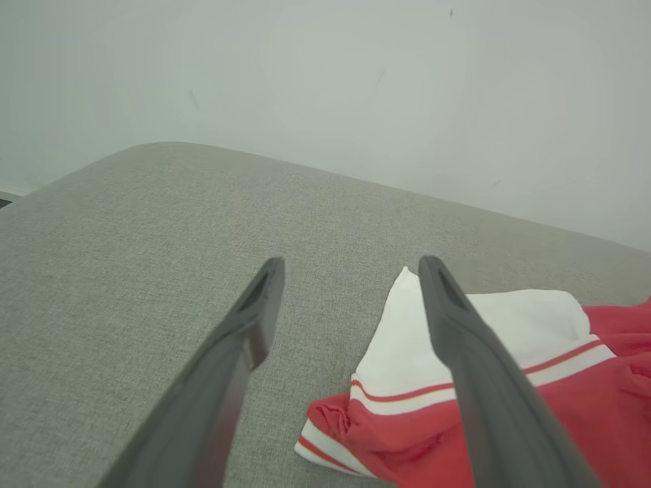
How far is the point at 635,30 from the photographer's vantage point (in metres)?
0.473

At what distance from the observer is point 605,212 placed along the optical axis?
2.022 feet

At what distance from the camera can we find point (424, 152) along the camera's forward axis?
0.614m

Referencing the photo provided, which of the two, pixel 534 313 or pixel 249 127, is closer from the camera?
pixel 534 313

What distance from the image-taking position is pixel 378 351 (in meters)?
0.204

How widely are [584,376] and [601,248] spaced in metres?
0.355

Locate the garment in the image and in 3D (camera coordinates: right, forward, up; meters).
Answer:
(592, 394), at (0.151, 0.168, -0.085)

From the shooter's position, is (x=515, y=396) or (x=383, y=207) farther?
(x=383, y=207)

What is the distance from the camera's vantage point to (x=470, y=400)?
0.216 ft

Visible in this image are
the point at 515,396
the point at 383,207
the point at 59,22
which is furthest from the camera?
the point at 59,22

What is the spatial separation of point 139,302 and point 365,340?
15.4 cm

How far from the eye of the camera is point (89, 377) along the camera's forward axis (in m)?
0.181

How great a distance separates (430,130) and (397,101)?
0.265ft

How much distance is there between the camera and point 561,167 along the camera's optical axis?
589 millimetres

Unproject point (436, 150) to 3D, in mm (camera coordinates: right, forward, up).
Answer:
(209, 608, 177)

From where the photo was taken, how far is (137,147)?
1.635ft

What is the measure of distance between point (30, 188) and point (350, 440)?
940 millimetres

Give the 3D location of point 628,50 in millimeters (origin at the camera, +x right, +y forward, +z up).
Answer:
(491, 486, 316)
